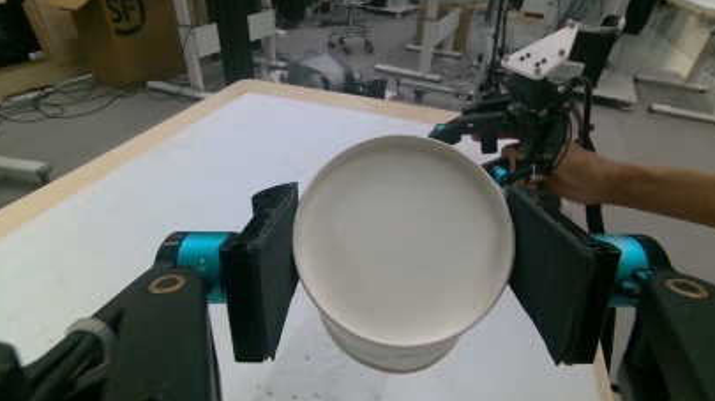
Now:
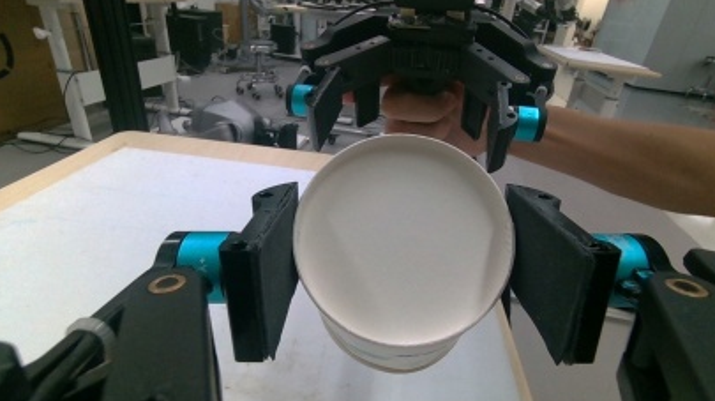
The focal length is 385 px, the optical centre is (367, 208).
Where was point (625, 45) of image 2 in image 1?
out of view
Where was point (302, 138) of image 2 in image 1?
[390, 94]
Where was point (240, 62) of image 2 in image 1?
[333, 16]
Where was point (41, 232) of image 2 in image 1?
[197, 155]
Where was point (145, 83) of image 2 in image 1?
[252, 37]
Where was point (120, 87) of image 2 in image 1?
[233, 41]
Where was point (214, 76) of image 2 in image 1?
[308, 30]
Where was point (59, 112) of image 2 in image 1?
[178, 63]
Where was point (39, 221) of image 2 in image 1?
[195, 147]
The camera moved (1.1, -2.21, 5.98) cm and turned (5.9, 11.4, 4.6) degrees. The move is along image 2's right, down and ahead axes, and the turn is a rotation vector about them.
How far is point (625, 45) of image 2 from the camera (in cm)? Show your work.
Match in image 1: out of view, so can't triangulate
Depth by eye: about 479.5 cm
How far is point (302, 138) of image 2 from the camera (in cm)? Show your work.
Match in image 1: (390, 94)
Lens distortion: small
With the camera's turn undone = (390, 94) rotated by (-5.9, -11.4, -4.6) degrees = (306, 137)
Shift in x = 306 - 302 = 4 px, too small to triangulate
Depth by eye: about 231.2 cm
